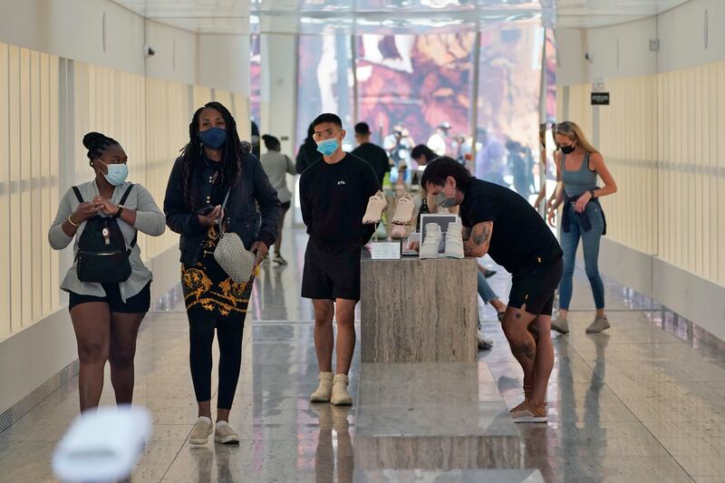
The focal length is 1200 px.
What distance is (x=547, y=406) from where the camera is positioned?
6227 millimetres

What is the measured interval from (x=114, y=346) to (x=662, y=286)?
17.9ft

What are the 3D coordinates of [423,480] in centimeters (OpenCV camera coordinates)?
(19, 74, 372)

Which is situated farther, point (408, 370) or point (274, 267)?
point (274, 267)

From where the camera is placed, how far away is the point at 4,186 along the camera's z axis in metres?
6.23

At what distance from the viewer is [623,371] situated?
7164mm

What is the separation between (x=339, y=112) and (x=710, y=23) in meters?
13.5

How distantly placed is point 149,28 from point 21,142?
3.40 meters

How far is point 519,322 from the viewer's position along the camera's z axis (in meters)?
5.59

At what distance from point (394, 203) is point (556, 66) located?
3541mm

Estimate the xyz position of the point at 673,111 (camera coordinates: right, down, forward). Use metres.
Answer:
(2.45, -1.03, 9.42)

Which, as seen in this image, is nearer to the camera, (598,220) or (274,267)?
(598,220)

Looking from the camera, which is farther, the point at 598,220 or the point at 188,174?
the point at 598,220

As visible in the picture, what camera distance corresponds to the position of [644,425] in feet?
19.1

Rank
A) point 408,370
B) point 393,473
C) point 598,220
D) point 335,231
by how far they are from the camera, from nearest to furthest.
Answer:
point 393,473 → point 408,370 → point 335,231 → point 598,220

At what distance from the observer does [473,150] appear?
2186cm

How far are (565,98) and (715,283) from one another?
7.66ft

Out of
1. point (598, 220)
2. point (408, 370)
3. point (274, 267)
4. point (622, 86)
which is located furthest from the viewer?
point (274, 267)

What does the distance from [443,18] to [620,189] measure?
324cm

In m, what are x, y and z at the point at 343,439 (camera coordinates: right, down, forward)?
(-0.09, 0.92, 5.55)

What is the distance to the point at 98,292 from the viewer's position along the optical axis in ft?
16.4

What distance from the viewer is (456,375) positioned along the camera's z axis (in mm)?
4871

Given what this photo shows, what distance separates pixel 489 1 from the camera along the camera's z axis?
10.8 metres
